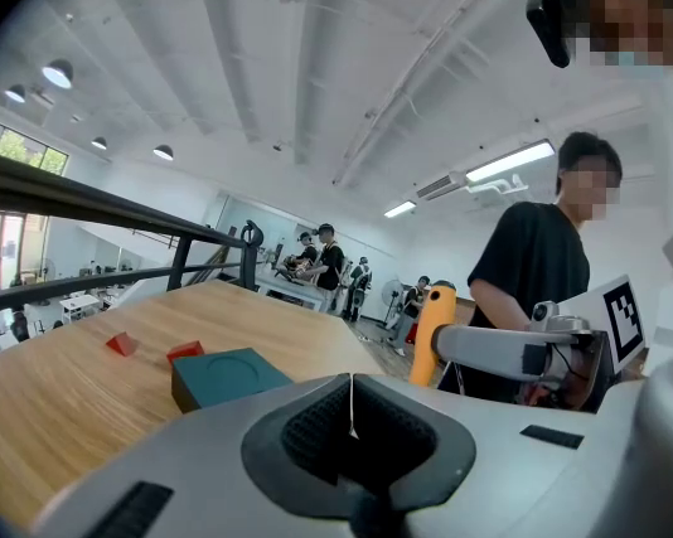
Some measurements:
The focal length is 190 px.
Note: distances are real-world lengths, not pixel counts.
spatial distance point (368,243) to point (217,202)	174 in
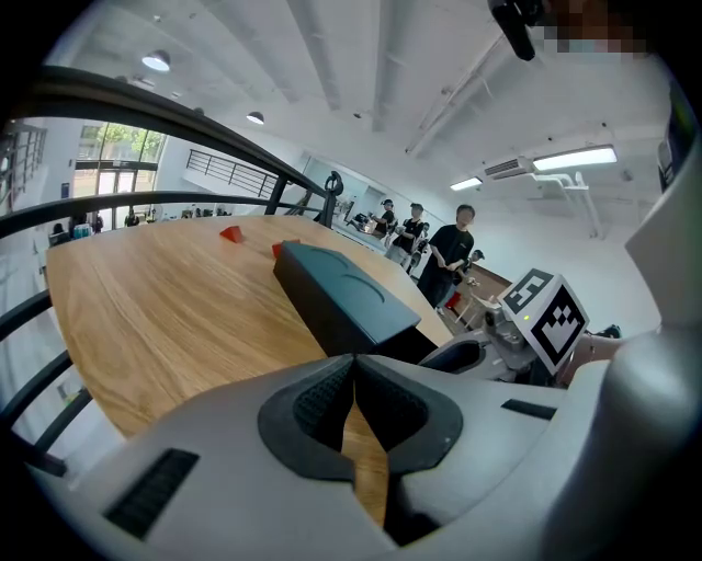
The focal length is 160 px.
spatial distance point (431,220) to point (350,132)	146 in
